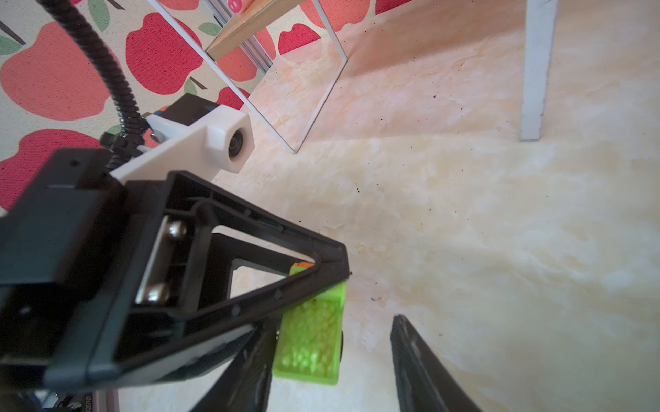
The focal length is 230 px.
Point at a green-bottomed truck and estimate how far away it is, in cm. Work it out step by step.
Pixel: (309, 342)
Edge pixels: (280, 326), (342, 333)
Span in pixels = √((342 − 280)² + (333 − 326)²) = 62 px
Physical span ≈ 2.6 cm
Depth = focal length × physical span / span in pixels = 230 × 2.6 / 62 = 9.6 cm
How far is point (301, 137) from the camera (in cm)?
37.5
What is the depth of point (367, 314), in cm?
18.2
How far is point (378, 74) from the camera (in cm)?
34.8
